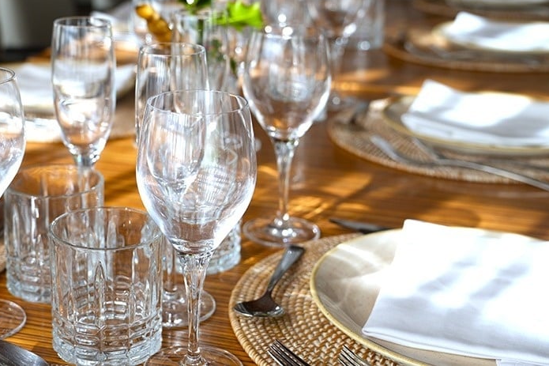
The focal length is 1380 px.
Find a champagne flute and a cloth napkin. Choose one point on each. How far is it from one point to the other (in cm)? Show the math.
Champagne flute: at (153, 83), depth ~ 114.7 cm
Cloth napkin: at (490, 117), depth ~ 145.4 cm
Difference in the image plane ~ 35.8 cm
Depth difference = 145.4 - 114.7 = 30.7 cm
Total distance = sqrt(difference in the image plane**2 + depth difference**2) = sqrt(35.8**2 + 30.7**2) = 47.2 cm
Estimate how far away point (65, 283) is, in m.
1.012
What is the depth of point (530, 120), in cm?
143.6
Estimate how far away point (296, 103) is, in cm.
119.4
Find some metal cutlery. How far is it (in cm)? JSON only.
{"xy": [461, 165], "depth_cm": 134.4}
